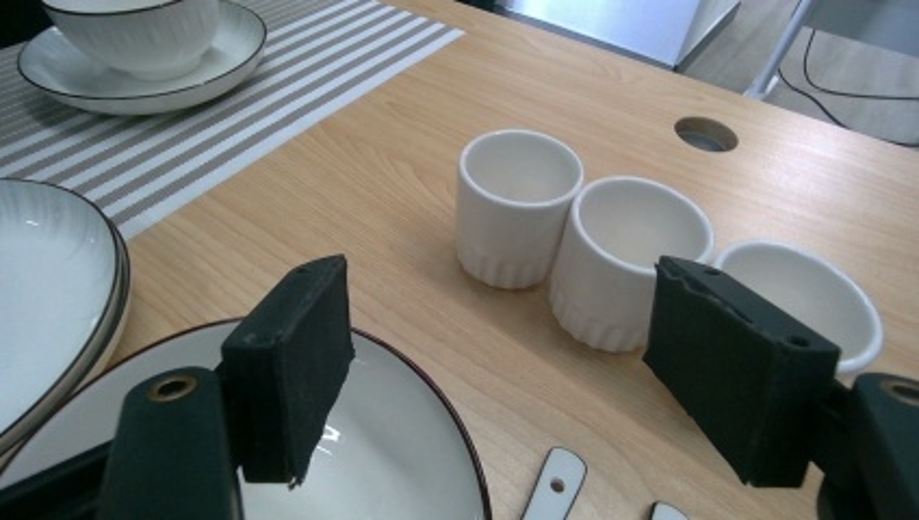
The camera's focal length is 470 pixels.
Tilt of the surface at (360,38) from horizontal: 0 degrees
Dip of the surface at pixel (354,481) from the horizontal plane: 23 degrees
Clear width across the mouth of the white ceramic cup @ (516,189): 57 millimetres
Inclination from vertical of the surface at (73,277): 75 degrees
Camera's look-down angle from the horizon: 49 degrees
